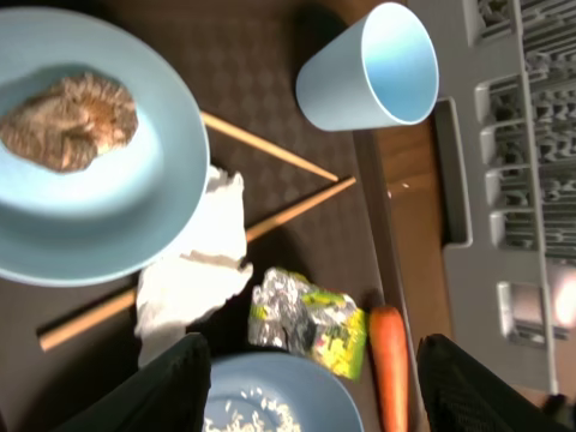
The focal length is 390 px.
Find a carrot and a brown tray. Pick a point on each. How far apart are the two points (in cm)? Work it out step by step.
Carrot: at (388, 325), depth ~ 32.9 cm
Brown tray: at (238, 43), depth ~ 27.1 cm
Gap across the image ~ 24.2 cm
Depth gap = 32.9 - 27.1 = 5.8 cm
Straight-line distance = sqrt(gap across the image**2 + depth gap**2) = sqrt(24.2**2 + 5.8**2) = 24.9 cm
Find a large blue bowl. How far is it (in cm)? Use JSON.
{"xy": [54, 229], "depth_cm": 19.7}
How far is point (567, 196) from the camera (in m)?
0.583
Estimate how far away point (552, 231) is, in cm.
53.9
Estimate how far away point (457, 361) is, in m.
0.076
